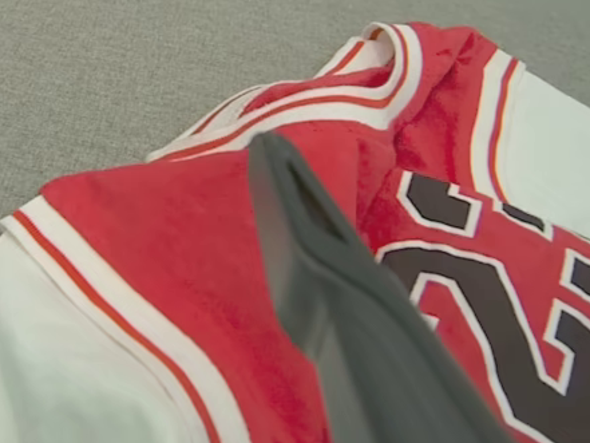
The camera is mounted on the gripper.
The depth of the spot at pixel x=543, y=262 is 24 cm.
The depth of the spot at pixel x=166, y=8 is 33 cm.
The depth of the spot at pixel x=448, y=321 is 21 cm.
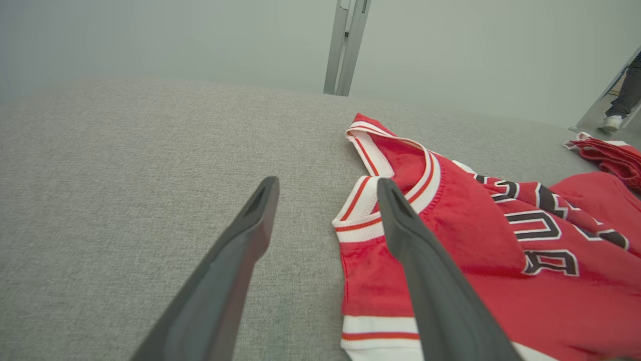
The depth of the spot at pixel x=576, y=207 is 21 cm.
The depth of the spot at pixel x=524, y=311 is 17 cm.
The depth of the spot at pixel x=323, y=162 is 26 cm.
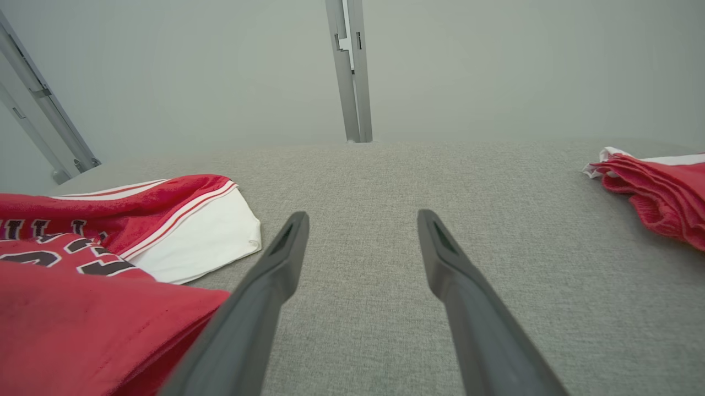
The depth of the spot at pixel x=254, y=59 is 69 cm.
The depth of the spot at pixel x=551, y=298 is 18 cm.
The depth of the spot at pixel x=271, y=323 is 7 cm.
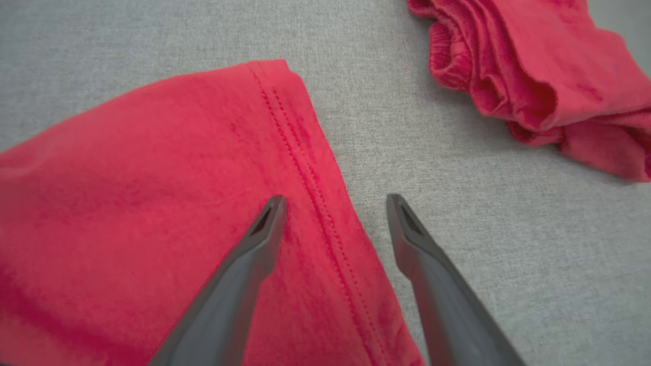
The depth of the spot at pixel x=270, y=338 is 10 cm.
The depth of the spot at pixel x=536, y=174 is 14 cm.
The depth of the spot at pixel x=543, y=212 is 13 cm.
